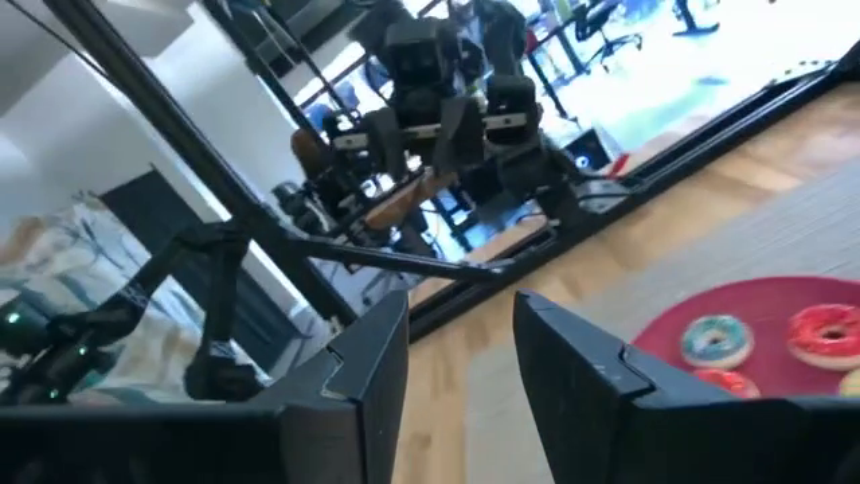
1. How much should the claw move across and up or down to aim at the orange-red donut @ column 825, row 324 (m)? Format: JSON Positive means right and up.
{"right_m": 0.260, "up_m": -0.100}
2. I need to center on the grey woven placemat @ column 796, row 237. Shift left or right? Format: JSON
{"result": "right"}
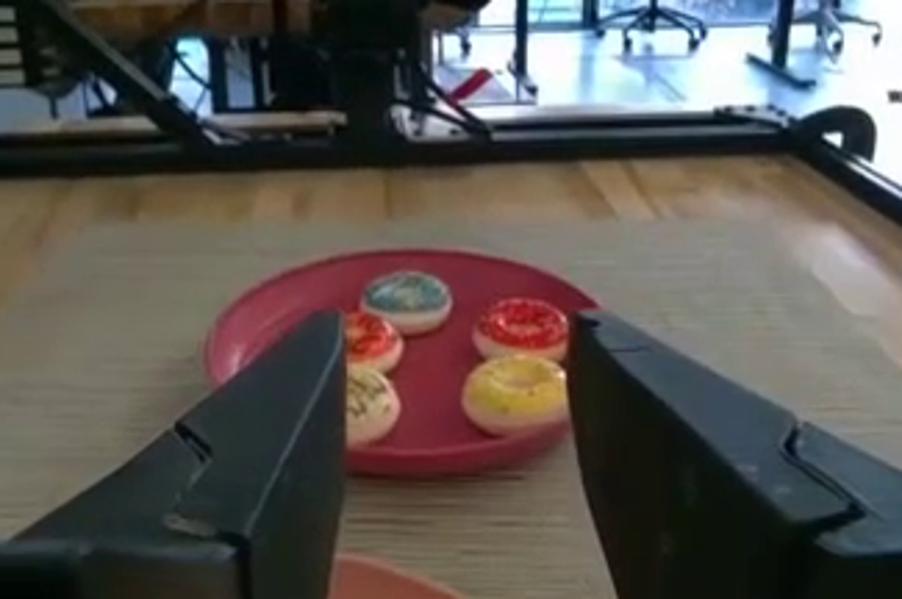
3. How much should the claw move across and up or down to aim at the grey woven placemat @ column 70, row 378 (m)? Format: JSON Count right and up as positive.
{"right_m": -0.172, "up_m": -0.184}
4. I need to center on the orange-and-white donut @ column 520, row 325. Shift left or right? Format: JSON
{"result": "right"}
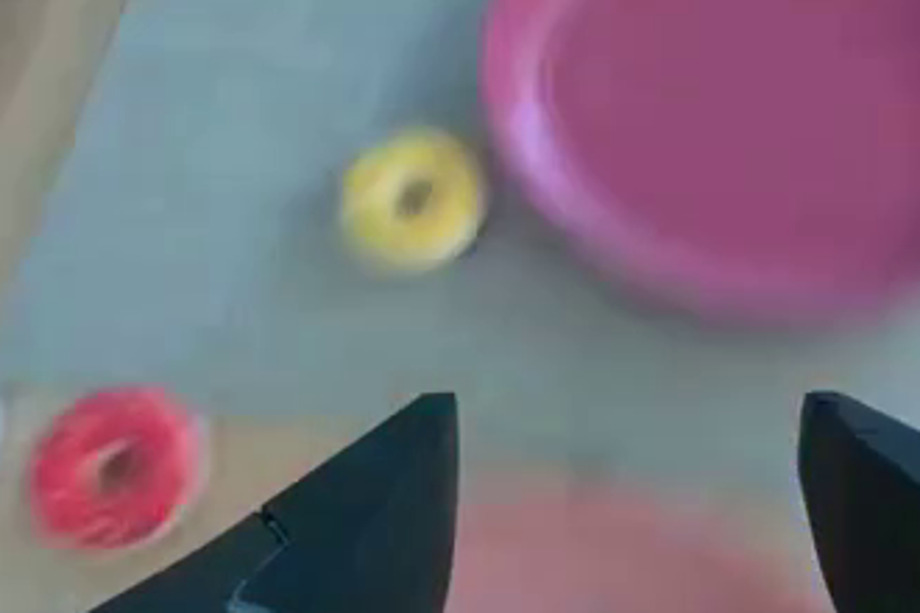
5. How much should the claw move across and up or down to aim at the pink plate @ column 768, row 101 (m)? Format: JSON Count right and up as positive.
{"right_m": 0.066, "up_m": 0.005}
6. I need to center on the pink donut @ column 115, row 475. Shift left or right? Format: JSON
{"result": "left"}
